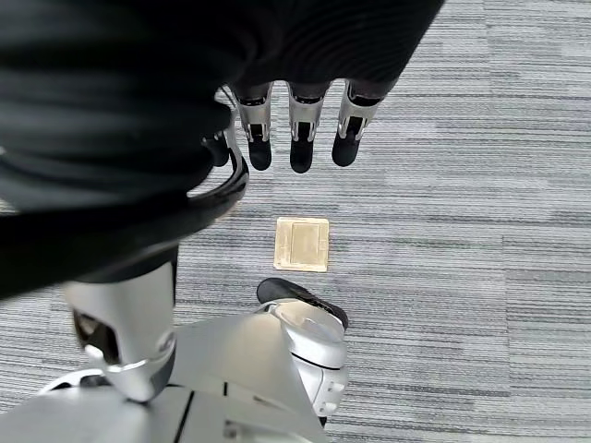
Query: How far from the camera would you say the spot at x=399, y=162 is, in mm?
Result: Around 631 millimetres.
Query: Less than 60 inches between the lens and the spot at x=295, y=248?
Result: yes
